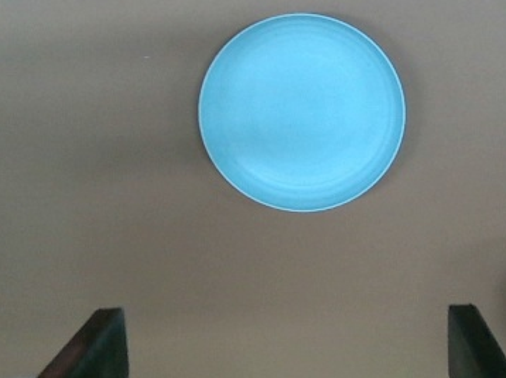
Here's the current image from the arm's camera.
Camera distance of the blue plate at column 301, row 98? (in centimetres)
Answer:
Maybe 54.7 centimetres.
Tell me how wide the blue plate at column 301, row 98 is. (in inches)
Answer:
Around 8.0 inches across.
